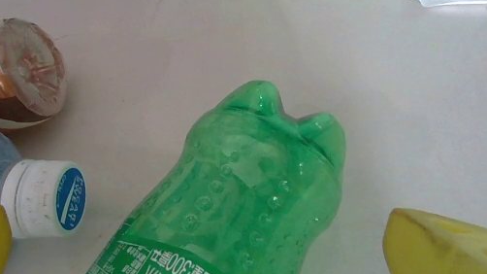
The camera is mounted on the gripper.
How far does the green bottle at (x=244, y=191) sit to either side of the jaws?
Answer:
Right: 14 mm
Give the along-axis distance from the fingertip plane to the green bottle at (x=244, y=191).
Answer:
21 mm
